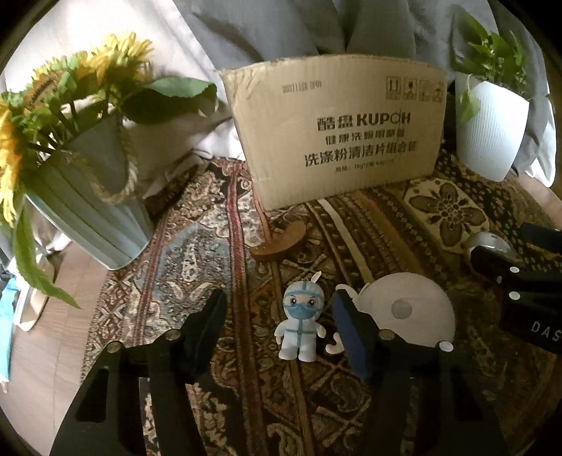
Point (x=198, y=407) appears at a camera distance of 10.3 cm.
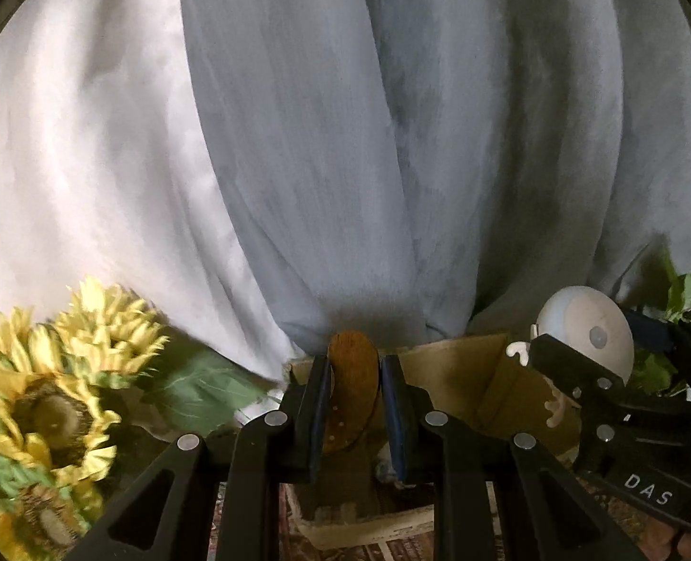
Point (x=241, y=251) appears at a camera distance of 26.7 cm.
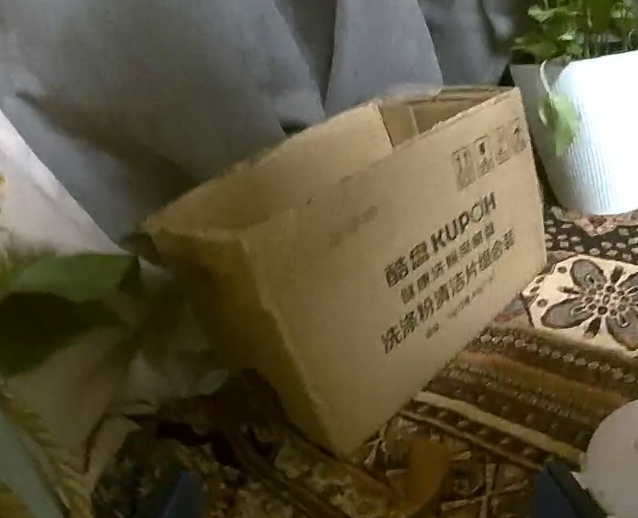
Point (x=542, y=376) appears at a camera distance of 25.7 cm.
